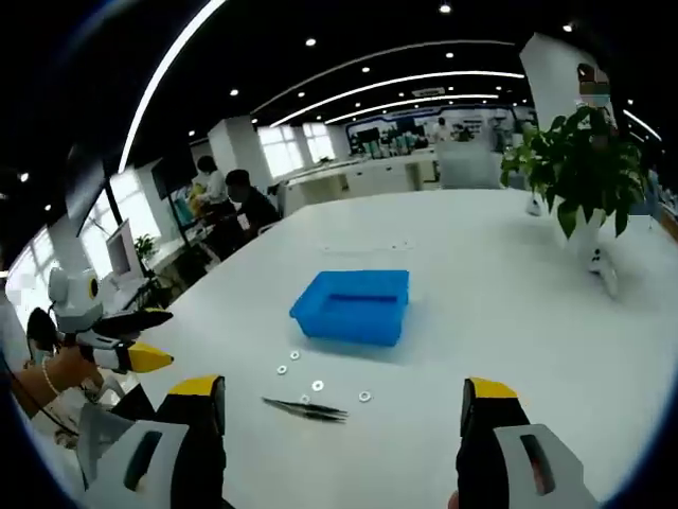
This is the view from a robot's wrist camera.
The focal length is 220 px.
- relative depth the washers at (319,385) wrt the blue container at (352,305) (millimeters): -115
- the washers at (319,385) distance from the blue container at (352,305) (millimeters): 152
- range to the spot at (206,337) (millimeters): 387
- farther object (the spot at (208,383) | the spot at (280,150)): spot at (280,150)
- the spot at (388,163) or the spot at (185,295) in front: spot at (185,295)
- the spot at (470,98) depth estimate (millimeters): 3256
